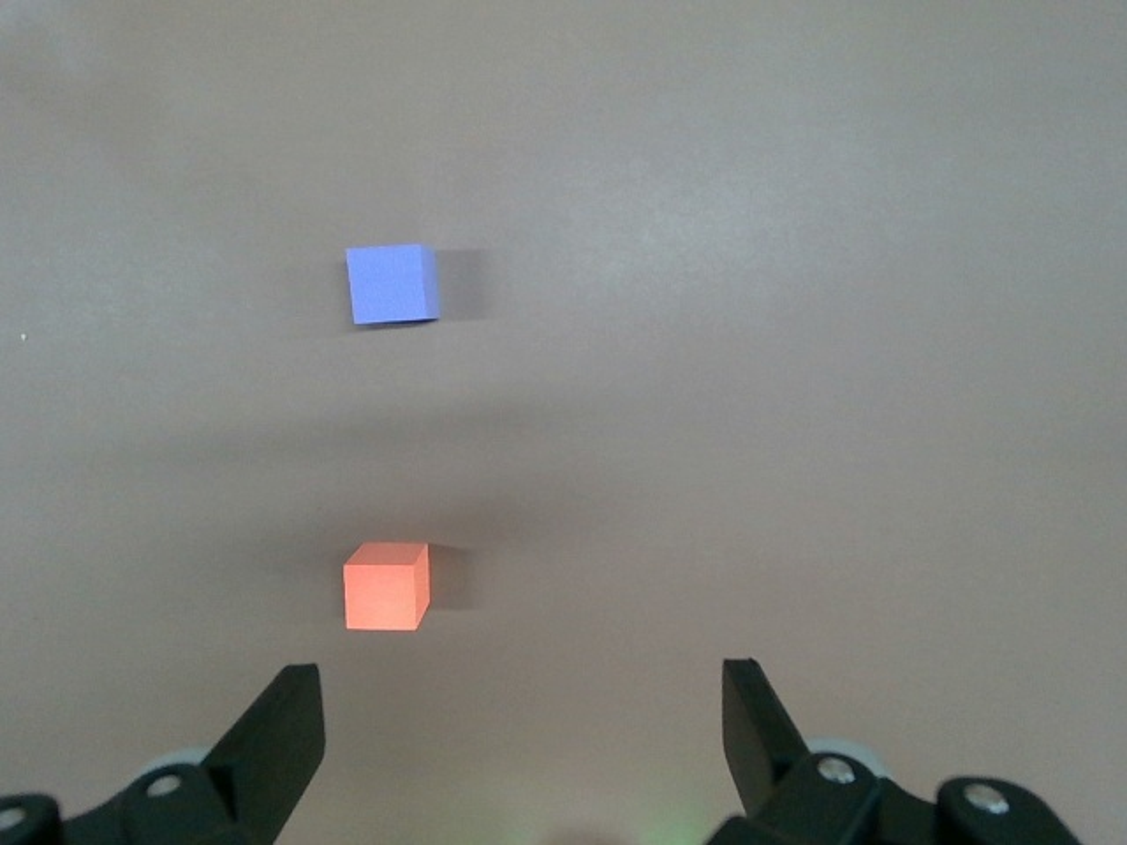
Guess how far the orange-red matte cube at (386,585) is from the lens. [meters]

0.588 meters.

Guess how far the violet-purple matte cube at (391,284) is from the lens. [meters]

0.544 meters.

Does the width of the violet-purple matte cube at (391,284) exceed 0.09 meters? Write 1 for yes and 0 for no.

0

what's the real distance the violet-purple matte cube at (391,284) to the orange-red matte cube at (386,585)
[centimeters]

25.5 centimeters.

